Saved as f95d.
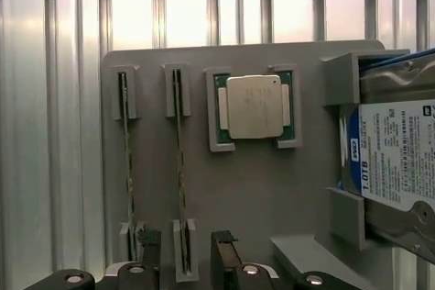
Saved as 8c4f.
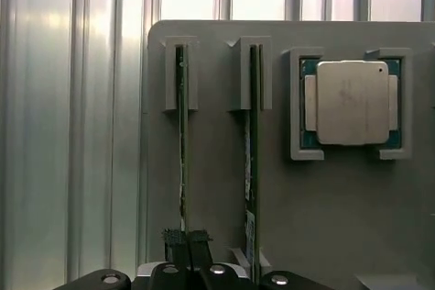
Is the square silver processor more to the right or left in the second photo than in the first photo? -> Right
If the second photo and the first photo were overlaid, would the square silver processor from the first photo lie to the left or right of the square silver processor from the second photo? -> Left
